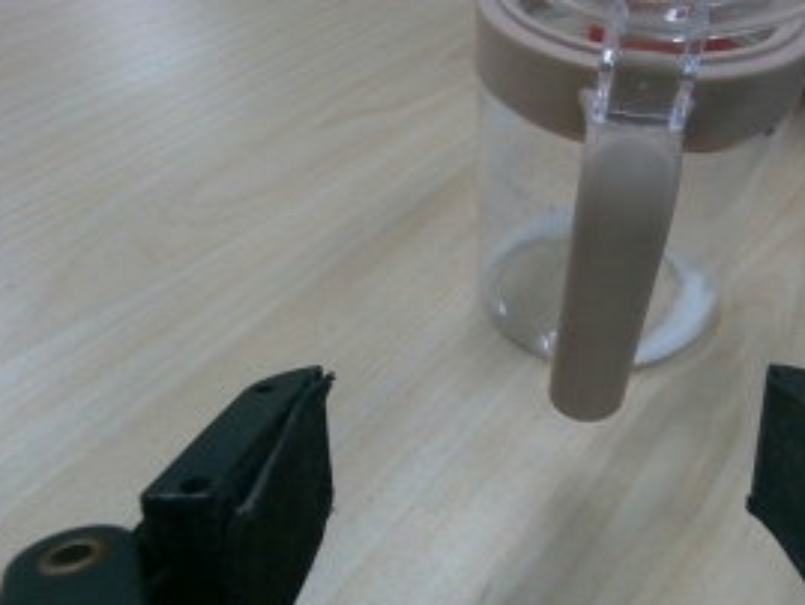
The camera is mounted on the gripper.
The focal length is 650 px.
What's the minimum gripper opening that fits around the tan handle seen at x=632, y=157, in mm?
17 millimeters

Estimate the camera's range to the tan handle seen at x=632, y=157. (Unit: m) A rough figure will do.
0.12 meters

